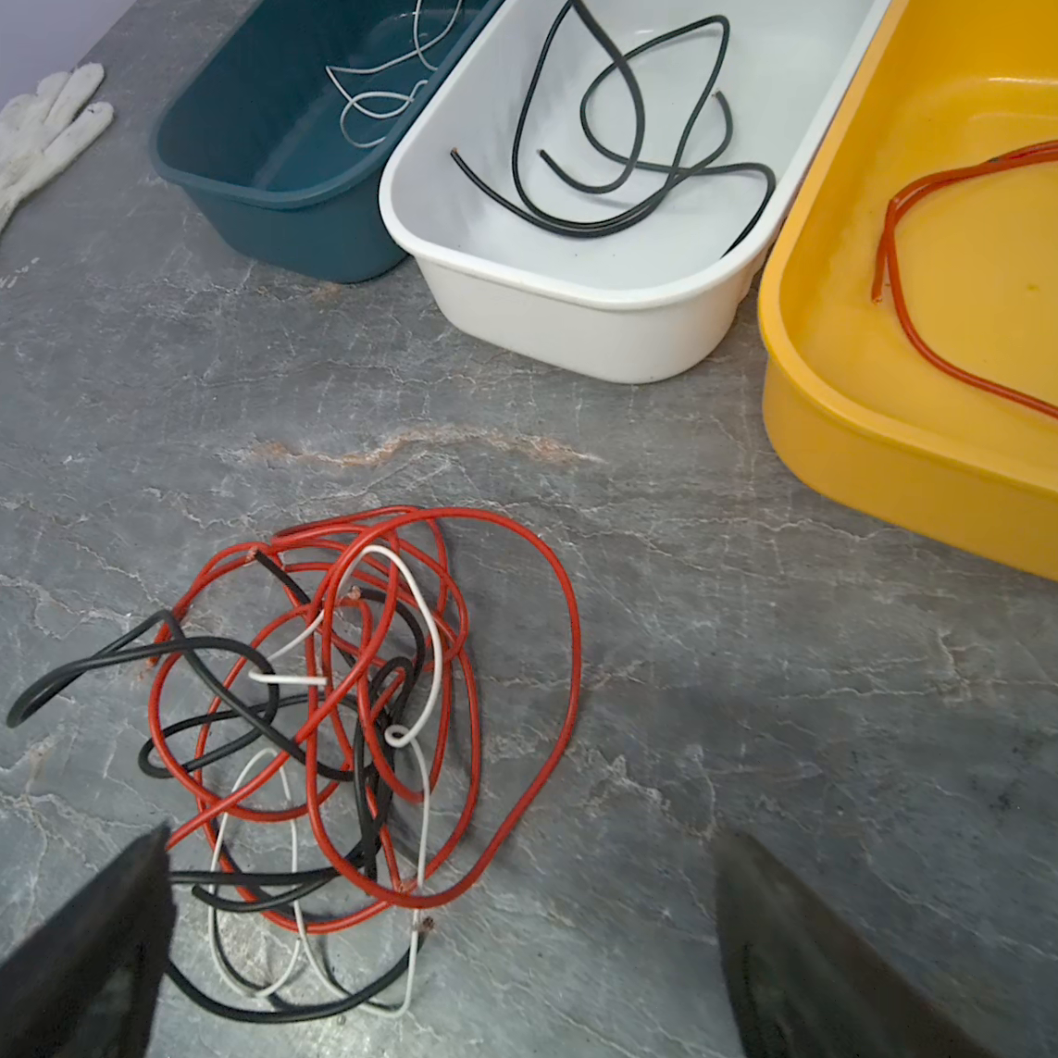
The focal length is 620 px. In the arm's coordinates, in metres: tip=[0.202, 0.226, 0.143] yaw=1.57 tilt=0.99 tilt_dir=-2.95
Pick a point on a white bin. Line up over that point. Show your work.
White bin: at (619, 305)
Spot straight below the gripper: (546, 870)
Offset right in the picture ≈ 0.048 m
Offset up in the picture ≈ 0.159 m
Picture right, in the arm's axes = (cos(yaw), sin(yaw)) = (cos(1.57), sin(1.57)) = (0.001, 1.000)
Picture up, in the arm's axes = (-sin(yaw), cos(yaw)) = (-1.000, 0.001)
Move = offset right × picture right + offset up × picture up = 0.048 × (0.001, 1.000) + 0.159 × (-1.000, 0.001) = (-0.159, 0.048) m
Target = tip + move = (0.202, 0.226) + (-0.159, 0.048) = (0.043, 0.274) m
Distance to move = √((-0.159)² + 0.048²) = 0.166 m
Lined up before the move (within 0.02 m)? 0.166 ≥ 0.02, so no
